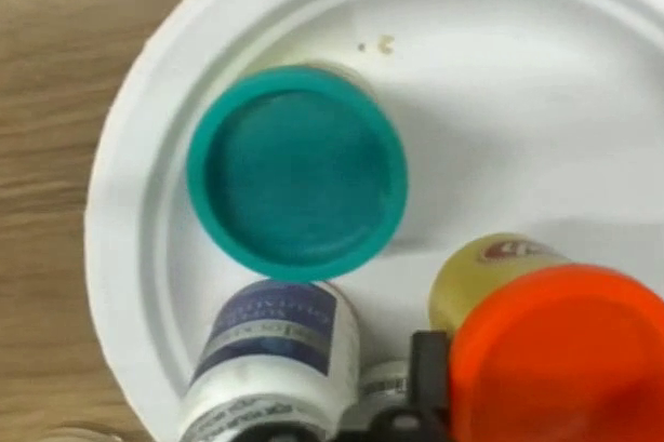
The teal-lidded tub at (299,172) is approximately 50 mm in width.
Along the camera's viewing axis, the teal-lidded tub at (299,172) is 185 mm out.
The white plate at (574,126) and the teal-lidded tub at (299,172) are 89 mm apart.
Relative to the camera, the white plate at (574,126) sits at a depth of 231 mm.
